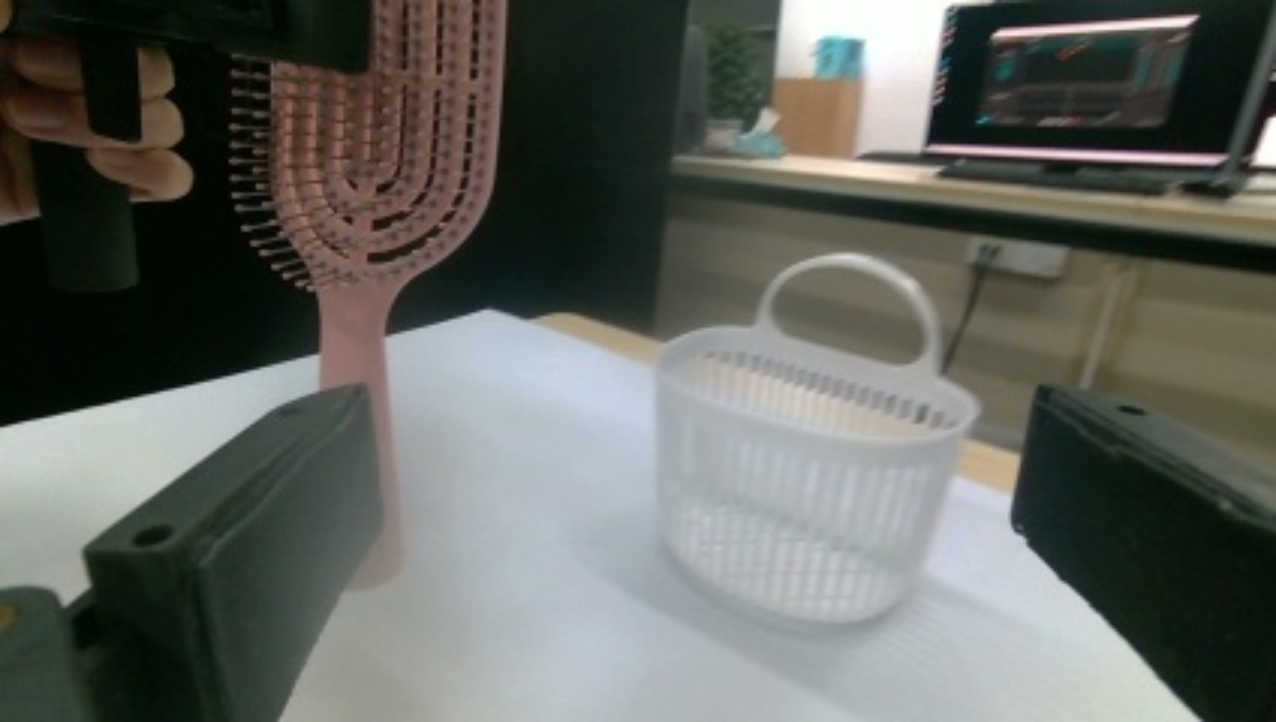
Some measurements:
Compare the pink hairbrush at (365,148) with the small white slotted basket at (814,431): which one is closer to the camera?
pink hairbrush
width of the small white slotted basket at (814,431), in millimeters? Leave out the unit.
125
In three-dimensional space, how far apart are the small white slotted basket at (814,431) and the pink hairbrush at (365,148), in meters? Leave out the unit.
0.177
